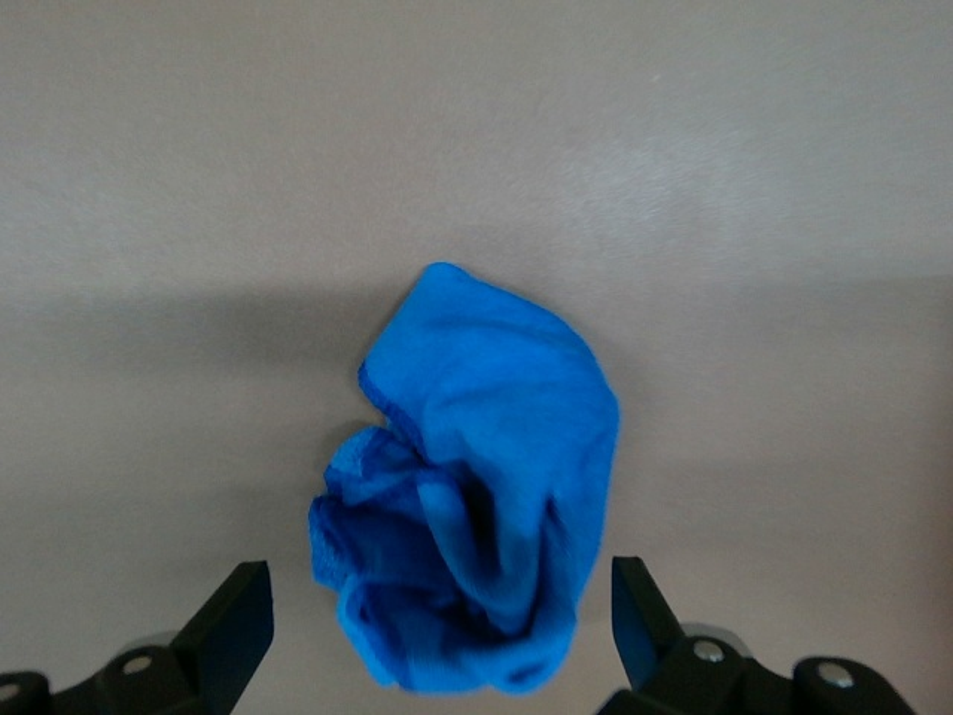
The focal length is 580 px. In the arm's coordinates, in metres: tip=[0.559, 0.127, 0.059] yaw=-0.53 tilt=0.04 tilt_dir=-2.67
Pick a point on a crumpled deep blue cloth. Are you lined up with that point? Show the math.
Crumpled deep blue cloth: at (477, 492)
Where the gripper would land: (442, 568)
Error right in the image: about 0.010 m
Error up in the image: about 0.019 m
Image right, in the arm's axes = (cos(yaw), sin(yaw)) = (cos(-0.53), sin(-0.53)) = (0.863, -0.506)
Image up, in the arm's axes = (-sin(yaw), cos(yaw)) = (0.506, 0.863)
Move = error right * image right + error up * image up = 0.010 * (0.863, -0.506) + 0.019 * (0.506, 0.863) = (0.018, 0.011) m
Goal = tip + move = (0.559, 0.127) + (0.018, 0.011) = (0.577, 0.138) m
Length of the move = sqrt(0.018^2 + 0.011^2) = 0.021 m
Lined up (within 0.02 m)? 0.021 >= 0.02, so no
